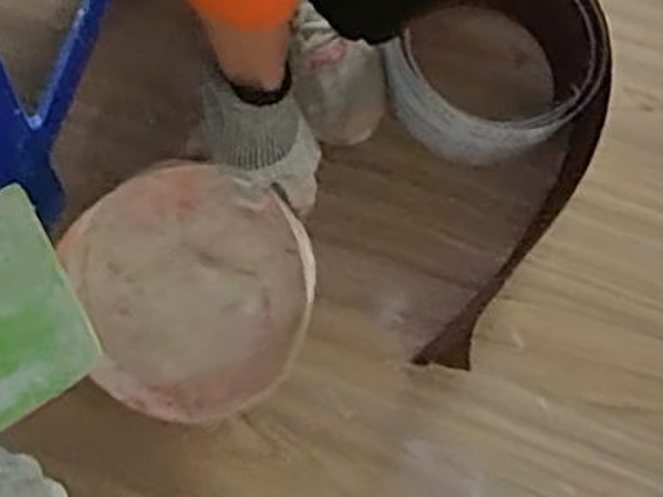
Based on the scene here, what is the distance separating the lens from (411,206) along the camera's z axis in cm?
89.4

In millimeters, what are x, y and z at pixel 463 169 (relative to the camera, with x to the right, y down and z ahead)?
(123, -75, 889)

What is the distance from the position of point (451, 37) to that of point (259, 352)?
388mm

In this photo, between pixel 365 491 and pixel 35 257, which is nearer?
pixel 35 257

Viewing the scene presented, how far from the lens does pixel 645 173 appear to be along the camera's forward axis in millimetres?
941

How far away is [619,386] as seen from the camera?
2.924 feet

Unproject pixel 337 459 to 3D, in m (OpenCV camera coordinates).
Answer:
(0.004, 0.187, 0.845)

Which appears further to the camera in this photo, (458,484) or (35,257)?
(458,484)

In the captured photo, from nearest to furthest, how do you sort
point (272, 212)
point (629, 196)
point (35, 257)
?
point (35, 257) → point (272, 212) → point (629, 196)

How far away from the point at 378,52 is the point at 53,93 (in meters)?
0.306

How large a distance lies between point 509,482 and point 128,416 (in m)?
0.346

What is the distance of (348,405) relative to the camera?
2.804ft

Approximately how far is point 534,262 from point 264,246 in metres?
0.277

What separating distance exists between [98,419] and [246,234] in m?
0.220

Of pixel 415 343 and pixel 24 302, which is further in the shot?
pixel 415 343

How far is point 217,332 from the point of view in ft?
2.592

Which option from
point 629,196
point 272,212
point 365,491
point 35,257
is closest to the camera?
point 35,257

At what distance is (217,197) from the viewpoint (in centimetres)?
77.1

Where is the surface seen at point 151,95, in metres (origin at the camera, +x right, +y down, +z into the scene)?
(-0.178, -0.151, 0.905)

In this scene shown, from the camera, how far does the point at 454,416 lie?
0.865 metres

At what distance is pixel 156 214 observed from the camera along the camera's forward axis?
2.549 feet

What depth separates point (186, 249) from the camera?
777 millimetres

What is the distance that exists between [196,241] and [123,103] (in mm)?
209
